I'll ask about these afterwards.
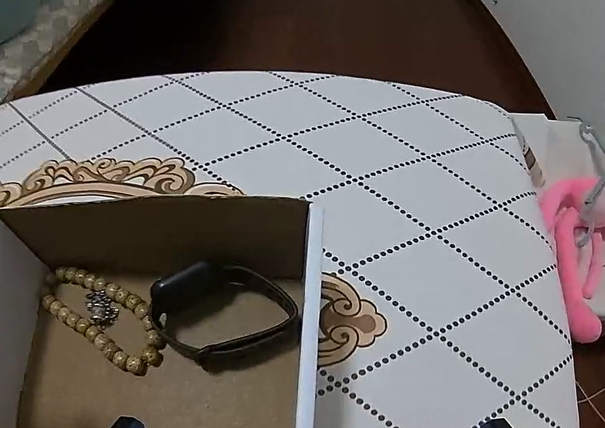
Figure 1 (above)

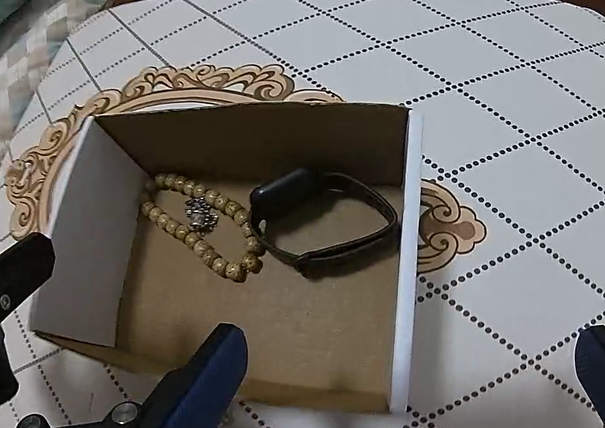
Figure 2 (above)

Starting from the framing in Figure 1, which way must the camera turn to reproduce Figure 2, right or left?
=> Left
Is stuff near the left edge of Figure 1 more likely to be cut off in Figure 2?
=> No
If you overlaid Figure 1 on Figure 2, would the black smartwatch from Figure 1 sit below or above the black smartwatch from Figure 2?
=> Below
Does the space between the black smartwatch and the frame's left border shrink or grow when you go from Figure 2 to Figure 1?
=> Shrink
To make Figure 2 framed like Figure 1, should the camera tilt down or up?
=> Up
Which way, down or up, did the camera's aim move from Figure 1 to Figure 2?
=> Down
